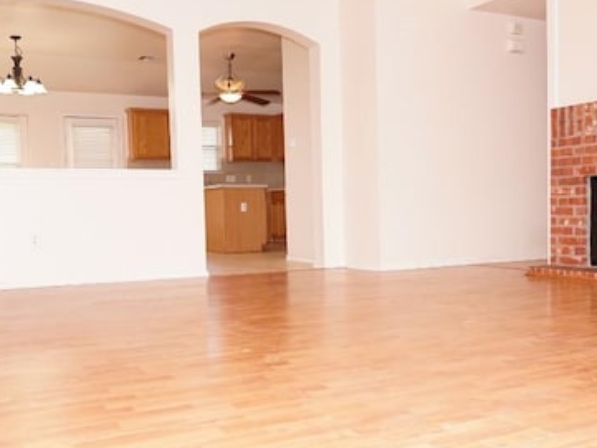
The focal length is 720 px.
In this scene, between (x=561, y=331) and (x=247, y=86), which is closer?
(x=561, y=331)

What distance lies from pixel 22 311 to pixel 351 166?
3205 millimetres

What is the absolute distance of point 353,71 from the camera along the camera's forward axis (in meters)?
6.21

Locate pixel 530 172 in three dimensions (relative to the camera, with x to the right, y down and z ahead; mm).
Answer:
(2183, -482, 6690)

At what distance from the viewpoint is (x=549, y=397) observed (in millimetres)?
1894

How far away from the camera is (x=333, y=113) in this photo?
251 inches

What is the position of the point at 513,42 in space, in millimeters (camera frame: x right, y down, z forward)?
(1951, -1644, 6504)

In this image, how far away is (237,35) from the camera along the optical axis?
765 centimetres

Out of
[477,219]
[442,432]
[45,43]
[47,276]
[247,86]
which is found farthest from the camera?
[247,86]

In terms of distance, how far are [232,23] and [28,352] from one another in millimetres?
3912

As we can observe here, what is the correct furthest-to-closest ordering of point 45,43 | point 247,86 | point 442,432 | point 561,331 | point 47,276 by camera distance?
point 247,86, point 45,43, point 47,276, point 561,331, point 442,432

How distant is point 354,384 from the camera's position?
2119 mm

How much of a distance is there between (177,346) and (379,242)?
3.36 meters

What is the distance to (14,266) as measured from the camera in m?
5.25

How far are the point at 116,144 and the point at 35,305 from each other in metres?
7.04

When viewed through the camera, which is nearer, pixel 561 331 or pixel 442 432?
pixel 442 432

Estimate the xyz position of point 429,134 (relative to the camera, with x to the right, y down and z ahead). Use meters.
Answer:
(1.12, -0.76, 6.16)

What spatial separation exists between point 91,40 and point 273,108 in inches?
145

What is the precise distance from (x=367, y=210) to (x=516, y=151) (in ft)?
5.36

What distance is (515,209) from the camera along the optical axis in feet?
21.8

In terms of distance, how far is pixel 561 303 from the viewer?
12.2 feet

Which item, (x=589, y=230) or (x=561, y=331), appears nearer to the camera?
(x=561, y=331)

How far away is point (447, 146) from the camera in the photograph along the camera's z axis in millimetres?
6248
